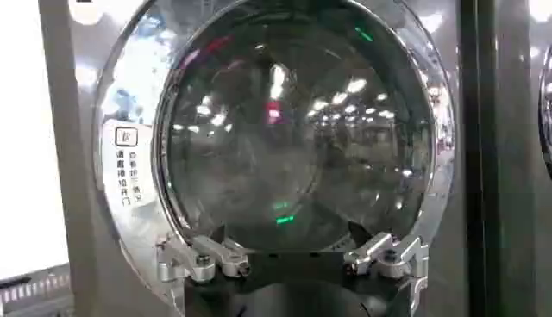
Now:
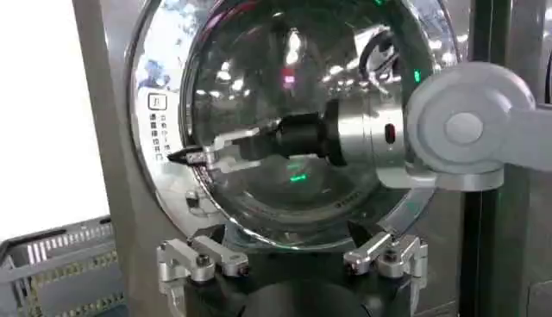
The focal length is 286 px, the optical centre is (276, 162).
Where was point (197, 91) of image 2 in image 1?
[173, 126]
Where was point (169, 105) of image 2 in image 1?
[140, 141]
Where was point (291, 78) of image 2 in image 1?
[277, 113]
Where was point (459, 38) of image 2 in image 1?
[448, 73]
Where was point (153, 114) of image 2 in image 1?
[120, 150]
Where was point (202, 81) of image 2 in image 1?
[179, 115]
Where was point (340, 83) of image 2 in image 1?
[325, 117]
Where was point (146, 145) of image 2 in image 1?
[110, 187]
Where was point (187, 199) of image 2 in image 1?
[157, 246]
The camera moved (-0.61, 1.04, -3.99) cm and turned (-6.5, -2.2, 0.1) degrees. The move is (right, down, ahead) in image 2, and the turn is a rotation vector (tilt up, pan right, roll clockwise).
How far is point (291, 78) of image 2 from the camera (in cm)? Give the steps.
In image 1: (277, 113)
Lens distortion: small
Without the rotation = (277, 113) rotated by (6.5, 2.2, -0.1) degrees = (288, 79)
Disparity in x = 288 - 291 = -3 px, too small to triangulate
Depth by eye ≈ 46.3 cm
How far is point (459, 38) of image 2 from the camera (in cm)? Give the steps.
In image 1: (448, 73)
Lens distortion: small
Without the rotation = (448, 73) rotated by (6.5, 2.2, -0.1) degrees = (471, 33)
Disparity in x = 471 - 459 = 12 px
Pixels from centre = 471 - 276 = 195 px
Depth = (focal length × move right - pixels from centre × move ahead) / disparity = (286 × (-0.61) - 195 × (-3.99)) / 12 = (-174.46 - (-778.05)) / 12 = 603.59 / 12 = 50.3 cm
